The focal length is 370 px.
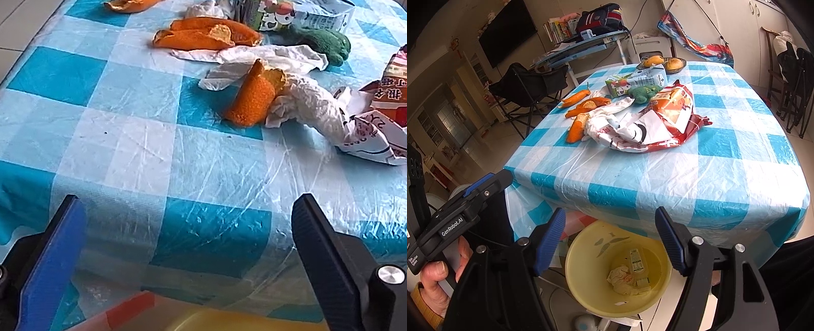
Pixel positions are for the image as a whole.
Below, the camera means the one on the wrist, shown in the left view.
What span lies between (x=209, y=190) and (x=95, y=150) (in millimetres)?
64

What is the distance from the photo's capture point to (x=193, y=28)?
0.968ft

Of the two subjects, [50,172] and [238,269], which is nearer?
[50,172]

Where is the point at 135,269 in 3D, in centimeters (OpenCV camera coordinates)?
(-3.9, 6.2, 20.8)

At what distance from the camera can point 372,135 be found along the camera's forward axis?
20.3cm

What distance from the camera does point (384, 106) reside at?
0.252 metres

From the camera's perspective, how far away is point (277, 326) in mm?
401

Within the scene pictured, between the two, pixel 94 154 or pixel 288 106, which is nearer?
pixel 94 154

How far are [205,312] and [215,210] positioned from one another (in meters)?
0.186

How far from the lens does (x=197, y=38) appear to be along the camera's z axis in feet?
0.913

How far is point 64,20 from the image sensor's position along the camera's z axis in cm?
27.8

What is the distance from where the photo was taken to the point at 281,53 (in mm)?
303

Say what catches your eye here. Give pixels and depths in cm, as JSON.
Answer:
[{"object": "milk carton", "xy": [285, 8], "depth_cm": 32.1}, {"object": "blue checked table", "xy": [130, 137], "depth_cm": 20.5}]

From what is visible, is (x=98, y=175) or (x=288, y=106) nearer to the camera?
(x=98, y=175)

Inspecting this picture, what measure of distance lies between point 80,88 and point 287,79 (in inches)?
5.43

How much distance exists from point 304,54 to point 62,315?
0.939ft

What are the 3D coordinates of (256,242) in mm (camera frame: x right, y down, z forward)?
(27, 40, 185)

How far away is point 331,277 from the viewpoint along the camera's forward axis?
0.289 ft
